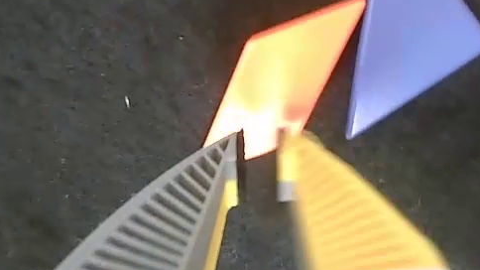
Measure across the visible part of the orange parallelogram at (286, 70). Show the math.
Physical size ≈ 2.7 cm
Edges: (243, 48), (323, 90)
Size in pixels = √((323 − 243)² + (90 − 48)²) = 90 px
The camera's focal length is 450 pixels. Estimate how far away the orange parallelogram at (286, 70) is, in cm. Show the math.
Distance = focal length × physical size / size in pixels = 450 × 2.7 / 90 = 13.5 cm
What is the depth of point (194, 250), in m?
0.088
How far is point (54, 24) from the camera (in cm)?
13.8
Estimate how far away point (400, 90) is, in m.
0.134
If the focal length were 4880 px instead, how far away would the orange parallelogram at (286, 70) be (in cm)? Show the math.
Distance = focal length × physical size / size in pixels = 4880 × 2.7 / 90 = 146.4 cm
